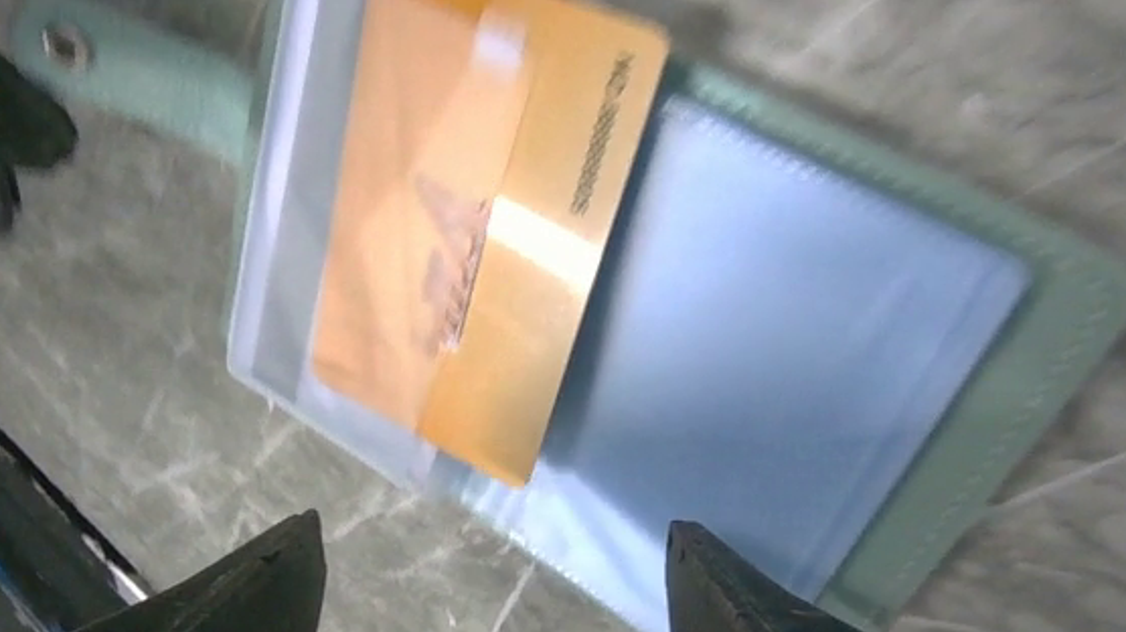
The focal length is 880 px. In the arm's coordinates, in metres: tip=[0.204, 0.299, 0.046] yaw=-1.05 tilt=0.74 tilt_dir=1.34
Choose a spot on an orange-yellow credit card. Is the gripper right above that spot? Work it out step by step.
Orange-yellow credit card: pixel (505, 80)
Going straight down, the gripper lands at: (565, 482)
Gap right in the picture ≈ -0.011 m
Gap up in the picture ≈ 0.072 m
Picture right, in the arm's axes = (cos(yaw), sin(yaw)) = (cos(-1.05), sin(-1.05)) = (0.498, -0.867)
Picture up, in the arm's axes = (-sin(yaw), cos(yaw)) = (0.867, 0.498)
Move = gap right × picture right + gap up × picture up = -0.011 × (0.498, -0.867) + 0.072 × (0.867, 0.498) = (0.057, 0.045) m
Goal = tip + move = (0.204, 0.299) + (0.057, 0.045) = (0.261, 0.344) m
Distance to move = √(0.057² + 0.045²) = 0.073 m
Lined up (within 0.02 m)? 0.073 ≥ 0.02, so no
